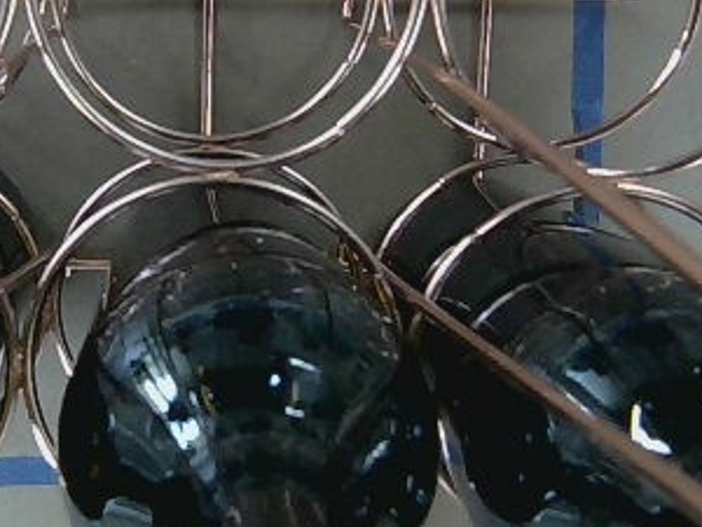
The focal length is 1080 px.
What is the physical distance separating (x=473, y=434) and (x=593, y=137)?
166 mm

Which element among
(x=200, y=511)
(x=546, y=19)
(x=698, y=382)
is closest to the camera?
(x=200, y=511)

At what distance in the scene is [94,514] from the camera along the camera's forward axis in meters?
0.19

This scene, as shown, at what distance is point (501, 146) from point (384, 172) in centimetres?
3.7

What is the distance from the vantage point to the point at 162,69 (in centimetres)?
33.9

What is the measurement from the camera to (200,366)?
18.1cm

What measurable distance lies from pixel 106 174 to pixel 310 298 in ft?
0.54

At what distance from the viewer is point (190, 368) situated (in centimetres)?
18.1

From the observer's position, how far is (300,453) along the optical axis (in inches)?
6.62

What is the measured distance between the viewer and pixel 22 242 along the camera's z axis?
1.056 ft

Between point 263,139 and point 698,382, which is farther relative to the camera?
point 263,139

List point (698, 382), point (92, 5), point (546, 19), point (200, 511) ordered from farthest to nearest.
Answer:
1. point (546, 19)
2. point (92, 5)
3. point (698, 382)
4. point (200, 511)

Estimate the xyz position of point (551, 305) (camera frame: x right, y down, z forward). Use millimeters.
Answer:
(39, 8, 219)

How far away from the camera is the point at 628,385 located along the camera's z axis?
192 millimetres

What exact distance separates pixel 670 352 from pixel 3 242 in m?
0.20

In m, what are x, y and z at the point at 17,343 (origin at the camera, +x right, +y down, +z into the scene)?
(-0.085, 0.021, 0.271)

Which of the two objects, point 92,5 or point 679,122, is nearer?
point 92,5

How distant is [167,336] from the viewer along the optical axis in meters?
0.19

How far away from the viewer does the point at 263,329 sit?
187 mm

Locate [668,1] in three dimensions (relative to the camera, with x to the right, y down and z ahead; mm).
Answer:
(100, -84, 357)

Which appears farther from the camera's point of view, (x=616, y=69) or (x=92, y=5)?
(x=616, y=69)

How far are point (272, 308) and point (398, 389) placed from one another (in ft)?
0.09

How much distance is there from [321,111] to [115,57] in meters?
0.07
